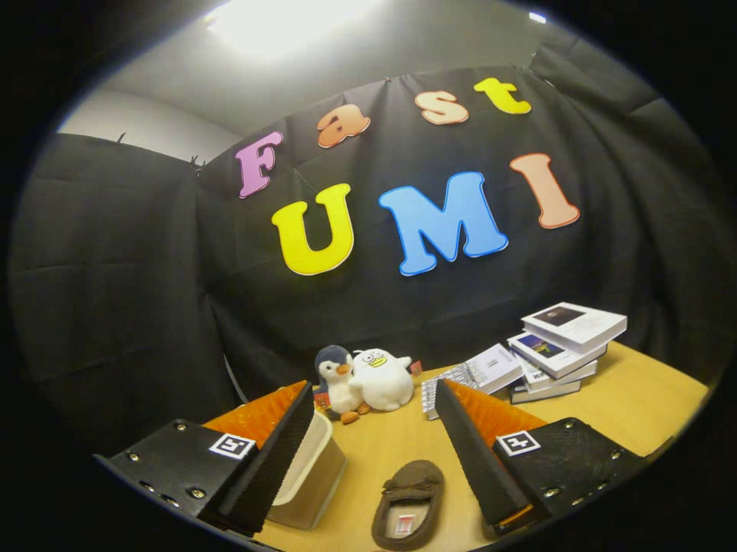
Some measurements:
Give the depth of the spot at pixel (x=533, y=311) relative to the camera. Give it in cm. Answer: 65.8cm
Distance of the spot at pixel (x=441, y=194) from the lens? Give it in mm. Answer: 726mm
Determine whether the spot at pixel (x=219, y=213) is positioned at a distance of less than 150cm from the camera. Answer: Yes
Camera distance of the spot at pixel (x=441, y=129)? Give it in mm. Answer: 709mm
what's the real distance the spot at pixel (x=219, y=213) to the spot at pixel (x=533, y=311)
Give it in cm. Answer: 131.4cm
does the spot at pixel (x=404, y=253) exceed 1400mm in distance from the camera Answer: No
